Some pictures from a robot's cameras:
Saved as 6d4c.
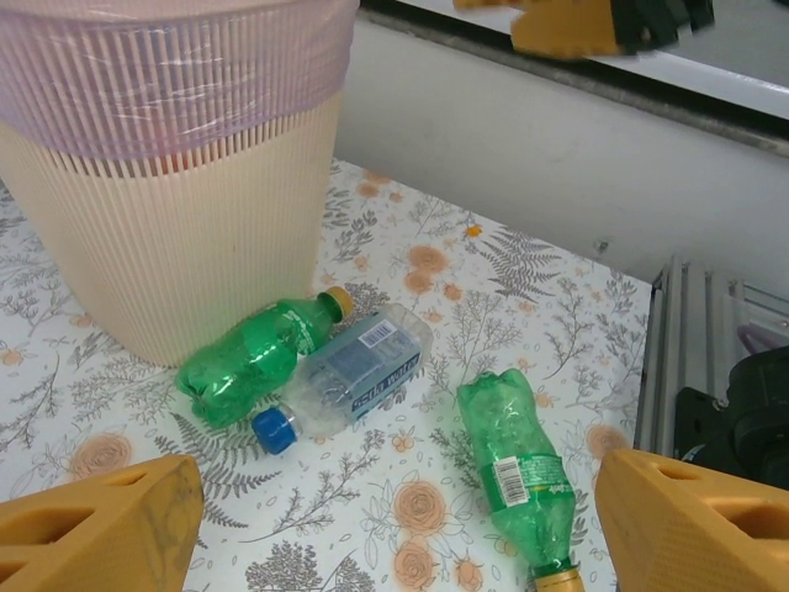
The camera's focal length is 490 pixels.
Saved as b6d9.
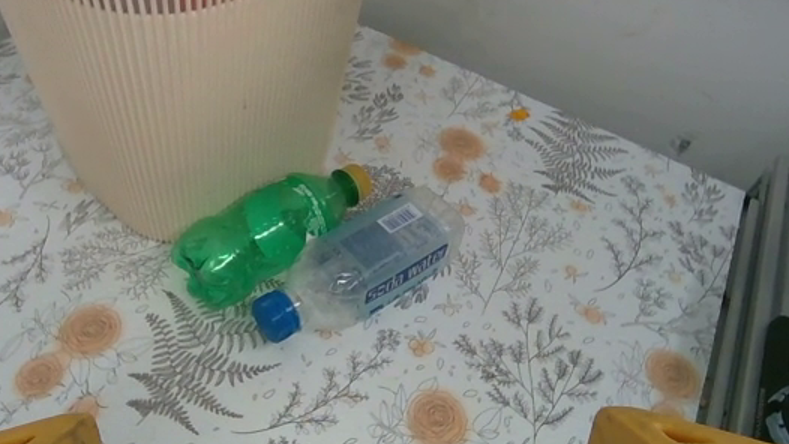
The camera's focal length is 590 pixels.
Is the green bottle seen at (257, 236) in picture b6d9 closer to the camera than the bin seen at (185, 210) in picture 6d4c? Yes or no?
No
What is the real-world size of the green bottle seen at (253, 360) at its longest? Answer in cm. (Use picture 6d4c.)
Approx. 16.0 centimeters
